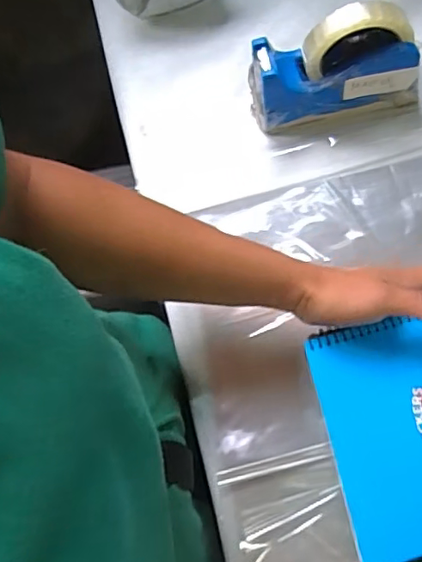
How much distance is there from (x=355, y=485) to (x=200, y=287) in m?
0.171

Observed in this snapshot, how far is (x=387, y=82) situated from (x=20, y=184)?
0.326m

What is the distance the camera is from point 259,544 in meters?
0.440

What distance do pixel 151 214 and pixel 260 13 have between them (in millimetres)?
326

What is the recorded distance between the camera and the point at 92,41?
111.9 centimetres

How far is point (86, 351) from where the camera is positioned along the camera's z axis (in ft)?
0.918

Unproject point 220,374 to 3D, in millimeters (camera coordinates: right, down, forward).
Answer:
(12, 72, 477)

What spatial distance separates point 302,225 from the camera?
48.7cm

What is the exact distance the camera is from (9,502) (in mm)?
227

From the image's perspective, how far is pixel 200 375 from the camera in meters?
0.480

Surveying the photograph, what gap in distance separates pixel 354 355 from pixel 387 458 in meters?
0.070

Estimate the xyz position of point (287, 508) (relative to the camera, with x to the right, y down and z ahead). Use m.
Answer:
(0.063, 0.166, 0.446)

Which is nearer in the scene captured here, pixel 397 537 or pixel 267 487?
pixel 397 537

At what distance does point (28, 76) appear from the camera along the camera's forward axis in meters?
1.177

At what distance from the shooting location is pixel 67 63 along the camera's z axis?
1.159 m

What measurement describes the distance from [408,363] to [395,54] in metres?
0.265

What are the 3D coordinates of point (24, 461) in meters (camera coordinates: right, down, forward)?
(-0.066, 0.063, 0.234)

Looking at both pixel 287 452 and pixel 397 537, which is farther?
pixel 287 452

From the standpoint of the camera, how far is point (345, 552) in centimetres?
43.0

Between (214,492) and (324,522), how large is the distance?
3.39 inches
